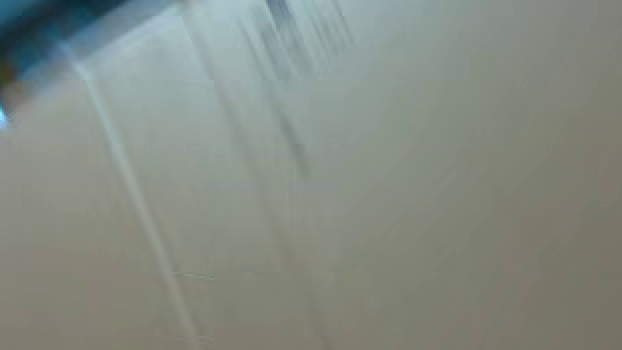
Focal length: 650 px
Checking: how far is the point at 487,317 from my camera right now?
The depth is 0.603 meters.
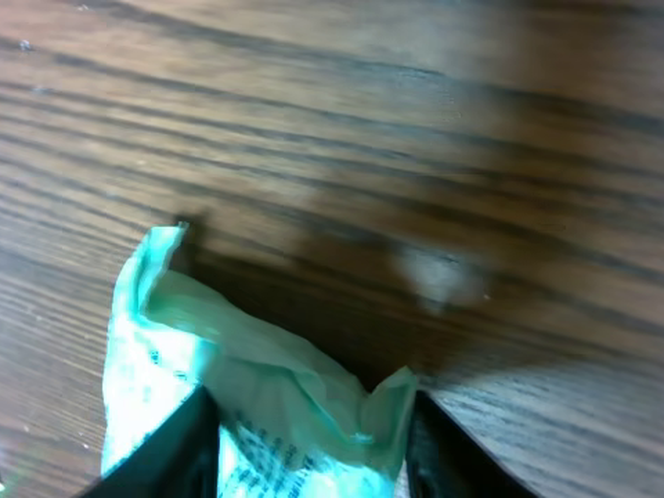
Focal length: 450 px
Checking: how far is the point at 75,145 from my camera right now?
The depth is 0.101 meters.
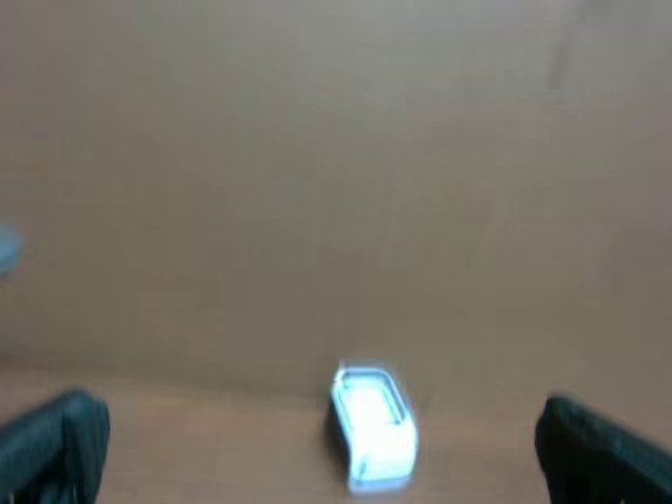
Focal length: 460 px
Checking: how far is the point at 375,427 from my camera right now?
The depth is 0.550 meters.
